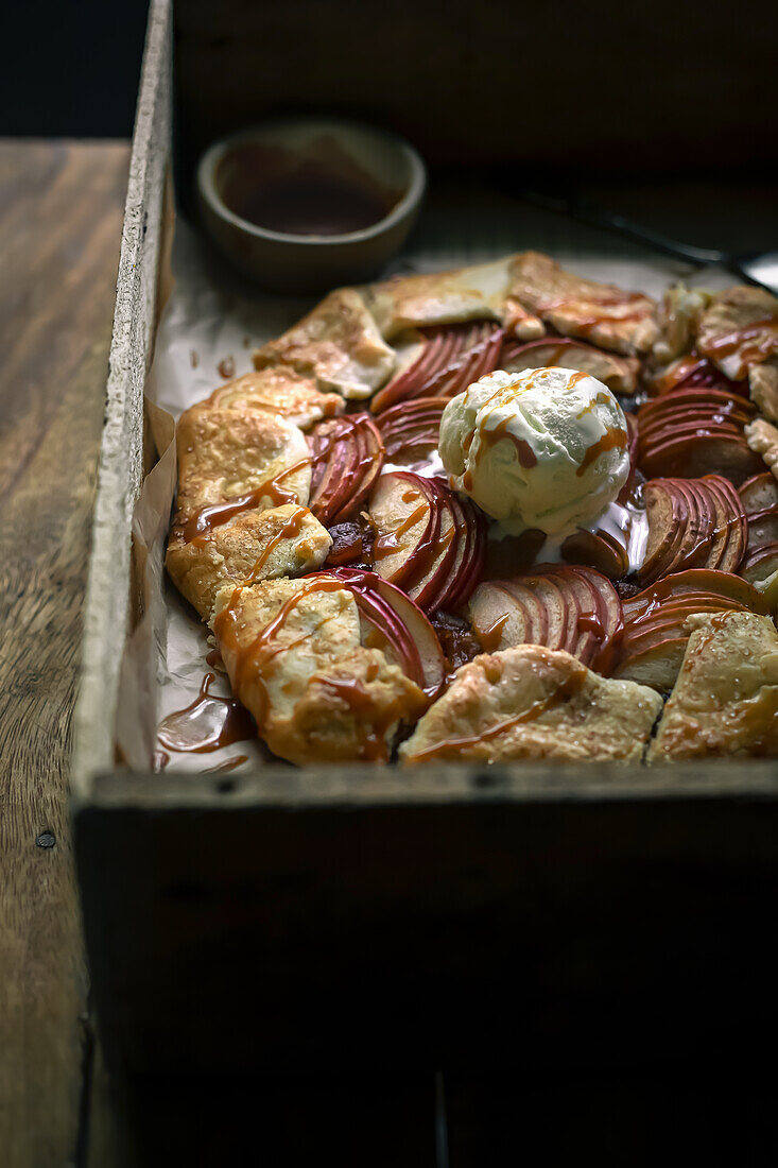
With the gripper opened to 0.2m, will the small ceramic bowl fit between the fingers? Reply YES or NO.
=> YES
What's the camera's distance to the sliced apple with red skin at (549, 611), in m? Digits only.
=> 0.514
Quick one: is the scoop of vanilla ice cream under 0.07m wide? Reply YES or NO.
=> YES
